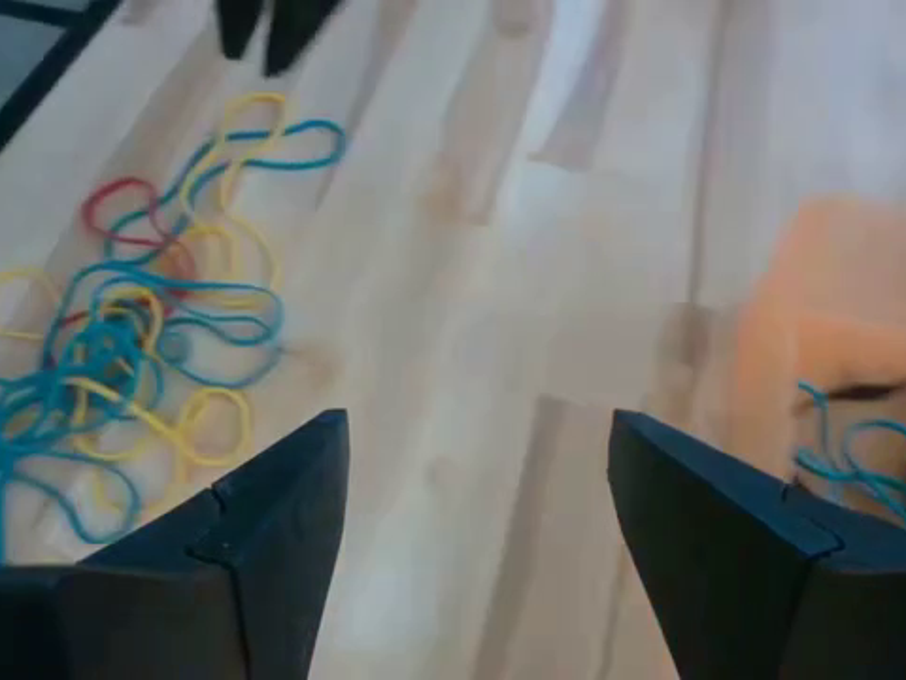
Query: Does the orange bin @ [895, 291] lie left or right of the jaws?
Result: Right
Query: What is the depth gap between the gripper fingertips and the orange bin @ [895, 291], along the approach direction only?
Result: 15.4 centimeters
